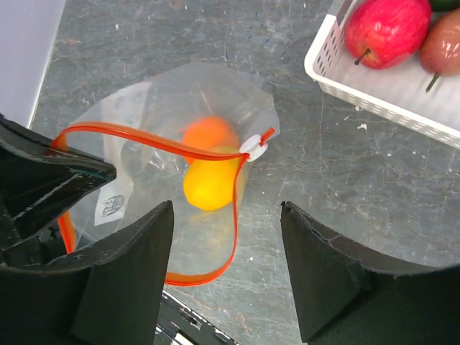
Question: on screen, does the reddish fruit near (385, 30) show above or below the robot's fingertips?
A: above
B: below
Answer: A

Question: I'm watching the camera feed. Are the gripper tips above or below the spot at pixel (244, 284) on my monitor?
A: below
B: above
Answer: B

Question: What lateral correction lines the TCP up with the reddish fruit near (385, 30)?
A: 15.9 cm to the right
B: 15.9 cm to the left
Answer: A

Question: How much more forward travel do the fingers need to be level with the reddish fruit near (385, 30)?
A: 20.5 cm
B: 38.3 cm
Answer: A

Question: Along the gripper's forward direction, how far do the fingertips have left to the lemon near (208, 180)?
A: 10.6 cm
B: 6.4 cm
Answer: A

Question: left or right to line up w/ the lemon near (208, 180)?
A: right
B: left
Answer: B

